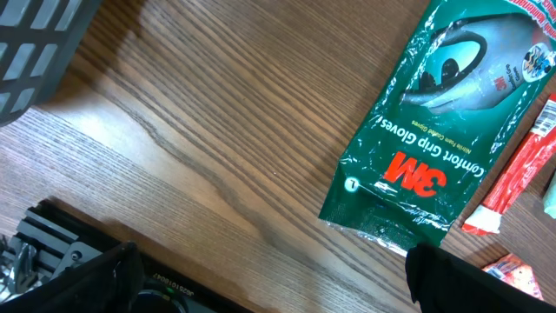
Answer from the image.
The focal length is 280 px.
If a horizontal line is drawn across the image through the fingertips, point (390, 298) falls below it.
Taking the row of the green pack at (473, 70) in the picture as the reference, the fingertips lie below it.
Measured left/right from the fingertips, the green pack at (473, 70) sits 166 mm to the right.
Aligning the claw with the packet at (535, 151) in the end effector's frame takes 249 mm to the right and 41 mm down.
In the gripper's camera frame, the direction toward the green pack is up.
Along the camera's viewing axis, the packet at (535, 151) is 269 mm out.
